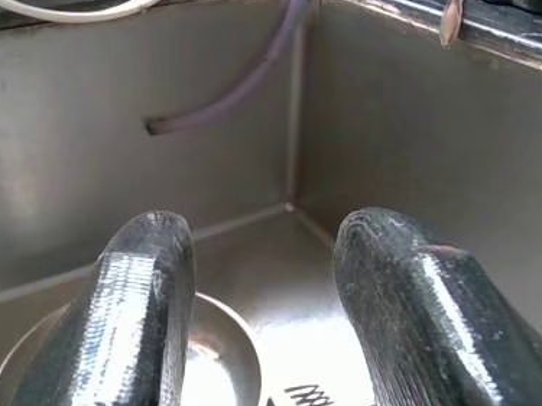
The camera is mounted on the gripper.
Between the spot at pixel (312, 399) and the spot at pixel (276, 36), what's the distance? I need it in millimeters.
290
Is the spot at pixel (38, 55) or the spot at pixel (408, 396) the nearer one?
spot at pixel (408, 396)
Quick one: the spot at pixel (312, 399) nearer the lens than the spot at pixel (506, 308)? True or false?
false
What depth does the camera see the spot at pixel (392, 309) at? I need it in millimeters.
77
what depth is the spot at pixel (36, 385) at
I need it in millimeters.
59
how far away is the spot at pixel (276, 36) from the camera in this shot
I need it in millimeters.
489
I want to know how far the spot at pixel (36, 385) is from the spot at pixel (38, 55). I need it in millimeters.
380
